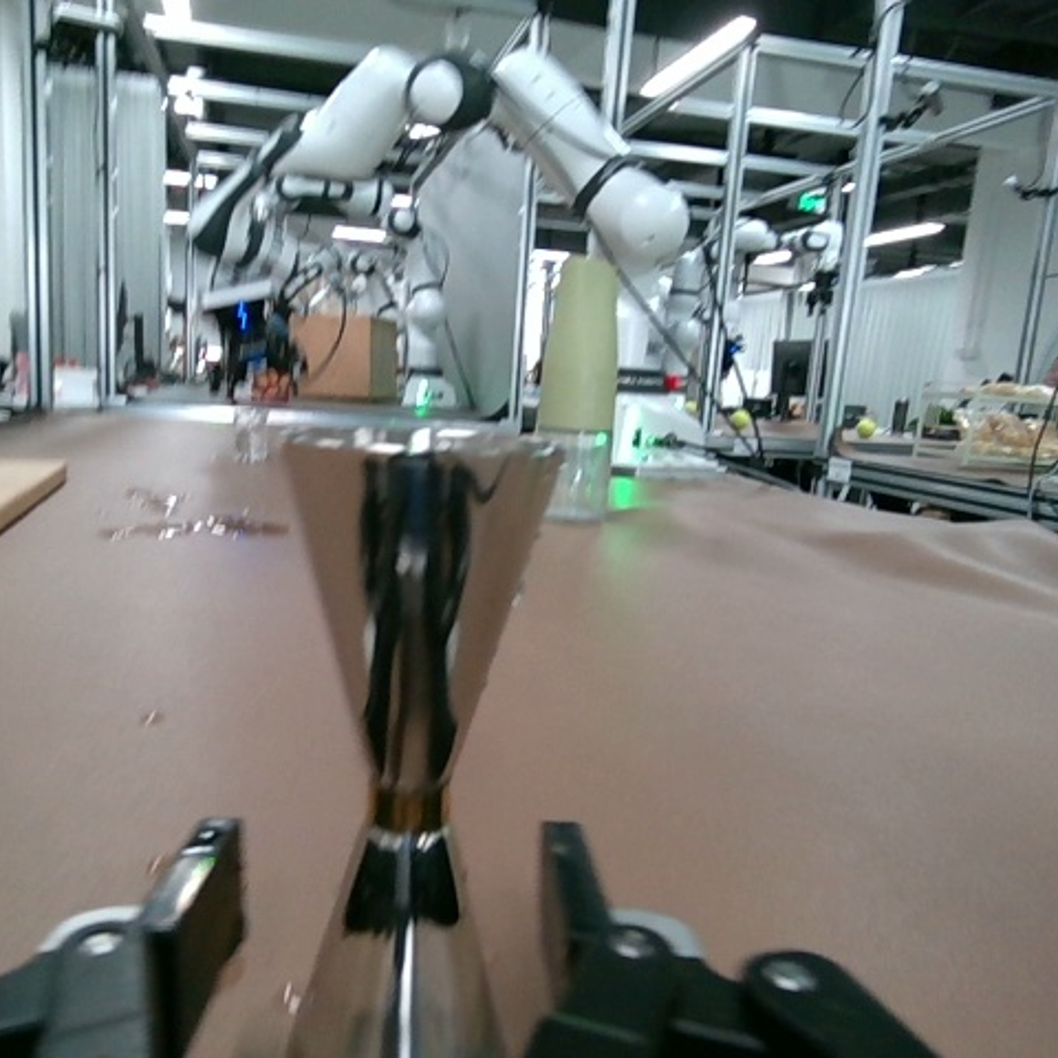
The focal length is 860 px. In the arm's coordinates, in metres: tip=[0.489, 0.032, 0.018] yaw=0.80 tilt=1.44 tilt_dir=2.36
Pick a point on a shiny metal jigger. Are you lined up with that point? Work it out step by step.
Shiny metal jigger: at (404, 640)
Going straight down, the gripper lands at: (385, 1002)
Error right in the picture ≈ 0.002 m
Error up in the picture ≈ -0.029 m (measured parallel to the ground, though from here the point appears above the landing spot)
Picture right, in the arm's axes = (cos(yaw), sin(yaw)) = (cos(0.80), sin(0.80)) = (0.697, 0.717)
Picture up, in the arm's axes = (-sin(yaw), cos(yaw)) = (-0.717, 0.697)
Move = error right × picture right + error up × picture up = 0.002 × (0.697, 0.717) + (-0.029) × (-0.717, 0.697) = (0.022, -0.019) m
Goal = tip + move = (0.489, 0.032) + (0.022, -0.019) = (0.511, 0.013) m
Length of the move = √(0.022² + (-0.019)²) = 0.029 m
Lined up (within 0.02 m)? 0.029 ≥ 0.02, so no
